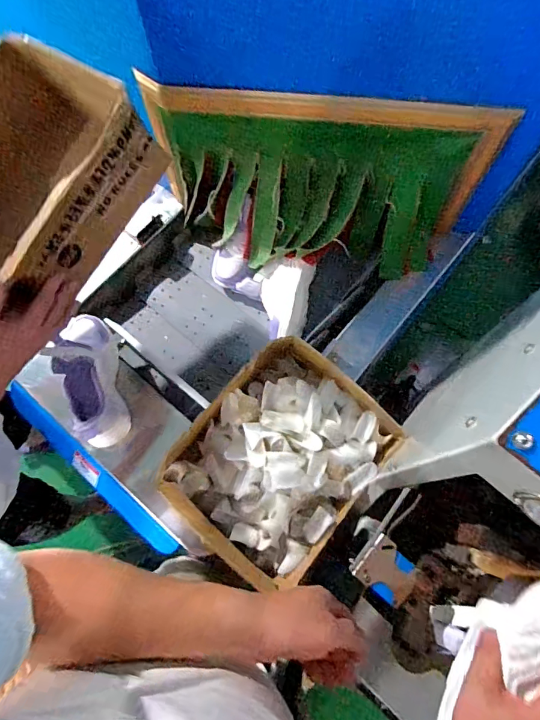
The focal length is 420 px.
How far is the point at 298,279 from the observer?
795 mm

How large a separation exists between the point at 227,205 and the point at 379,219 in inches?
11.50

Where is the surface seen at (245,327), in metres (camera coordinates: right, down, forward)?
(-0.052, -0.067, 0.871)

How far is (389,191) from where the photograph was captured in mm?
754

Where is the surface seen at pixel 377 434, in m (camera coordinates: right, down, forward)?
(0.174, 0.120, 0.677)

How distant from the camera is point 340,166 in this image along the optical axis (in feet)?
2.37

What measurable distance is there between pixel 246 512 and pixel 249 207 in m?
0.55

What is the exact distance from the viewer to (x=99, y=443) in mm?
702

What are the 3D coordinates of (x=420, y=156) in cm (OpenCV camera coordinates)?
(25.6, -34.7, 71.7)

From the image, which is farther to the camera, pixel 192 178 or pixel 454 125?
pixel 192 178

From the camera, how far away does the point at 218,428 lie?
66.7 centimetres

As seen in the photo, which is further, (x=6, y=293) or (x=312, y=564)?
(x=312, y=564)

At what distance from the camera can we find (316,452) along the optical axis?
63.1cm

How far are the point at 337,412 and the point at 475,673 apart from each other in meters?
0.37

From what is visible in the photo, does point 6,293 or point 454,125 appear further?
point 454,125

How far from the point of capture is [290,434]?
66.8 cm

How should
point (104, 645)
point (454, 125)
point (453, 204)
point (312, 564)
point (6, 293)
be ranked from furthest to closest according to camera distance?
point (453, 204)
point (454, 125)
point (312, 564)
point (6, 293)
point (104, 645)

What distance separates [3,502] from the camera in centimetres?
70.8

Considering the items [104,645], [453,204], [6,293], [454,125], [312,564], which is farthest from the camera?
[453,204]

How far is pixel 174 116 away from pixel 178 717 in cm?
80.8

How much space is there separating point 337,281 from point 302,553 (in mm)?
487

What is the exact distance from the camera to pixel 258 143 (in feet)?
2.40

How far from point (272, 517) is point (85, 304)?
553 mm
